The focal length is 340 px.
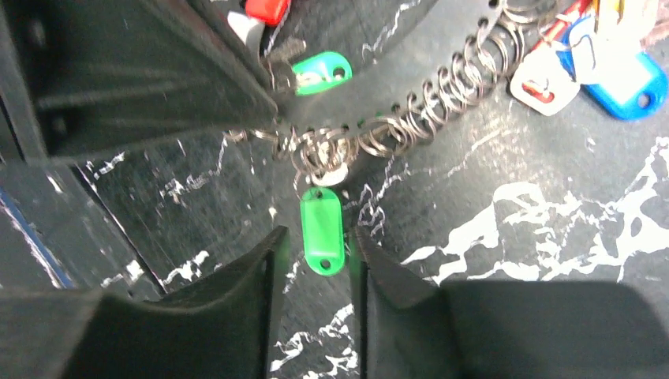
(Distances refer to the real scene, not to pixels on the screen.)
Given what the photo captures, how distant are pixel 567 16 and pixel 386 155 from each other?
0.302ft

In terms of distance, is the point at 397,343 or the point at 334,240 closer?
the point at 397,343

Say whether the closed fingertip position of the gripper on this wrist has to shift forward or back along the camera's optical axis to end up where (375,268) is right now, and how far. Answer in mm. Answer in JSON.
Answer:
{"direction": "back", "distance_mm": 51}

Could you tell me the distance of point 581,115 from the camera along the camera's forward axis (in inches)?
5.69

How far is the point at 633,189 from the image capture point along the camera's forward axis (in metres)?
0.14

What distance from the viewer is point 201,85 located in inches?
4.53

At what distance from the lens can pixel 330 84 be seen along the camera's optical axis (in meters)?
0.16

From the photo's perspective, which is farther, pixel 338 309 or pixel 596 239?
pixel 338 309

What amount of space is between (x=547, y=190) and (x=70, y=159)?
7.26 inches

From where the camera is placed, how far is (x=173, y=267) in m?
0.21

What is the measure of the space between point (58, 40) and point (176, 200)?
12.4 cm

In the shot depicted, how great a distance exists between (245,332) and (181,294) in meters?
0.02

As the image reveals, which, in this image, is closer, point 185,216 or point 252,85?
point 252,85

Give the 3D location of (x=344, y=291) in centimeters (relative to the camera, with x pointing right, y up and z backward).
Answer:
(0.5, -5.4, -18.9)

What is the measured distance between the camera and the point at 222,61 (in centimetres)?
11.0

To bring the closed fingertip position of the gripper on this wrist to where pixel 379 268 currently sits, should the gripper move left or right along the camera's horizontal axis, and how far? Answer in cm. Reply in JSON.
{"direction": "right", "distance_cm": 2.0}

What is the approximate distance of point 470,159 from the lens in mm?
159

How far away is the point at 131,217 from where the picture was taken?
0.701 feet

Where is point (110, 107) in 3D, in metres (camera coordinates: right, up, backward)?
(-0.072, 0.027, -0.109)

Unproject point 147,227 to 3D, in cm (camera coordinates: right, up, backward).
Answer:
(-11.7, -2.1, -21.2)

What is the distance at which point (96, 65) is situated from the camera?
0.10 m

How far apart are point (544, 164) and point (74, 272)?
29.8 centimetres

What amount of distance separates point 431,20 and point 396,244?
0.11 m

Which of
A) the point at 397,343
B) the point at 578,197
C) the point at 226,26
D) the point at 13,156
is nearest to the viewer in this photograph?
the point at 397,343

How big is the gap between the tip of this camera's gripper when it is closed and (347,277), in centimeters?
4.9

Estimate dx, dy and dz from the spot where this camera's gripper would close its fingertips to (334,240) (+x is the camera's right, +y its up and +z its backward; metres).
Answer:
(0.008, -0.007, -0.031)

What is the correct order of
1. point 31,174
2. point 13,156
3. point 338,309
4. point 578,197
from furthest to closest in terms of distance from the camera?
point 31,174
point 338,309
point 578,197
point 13,156
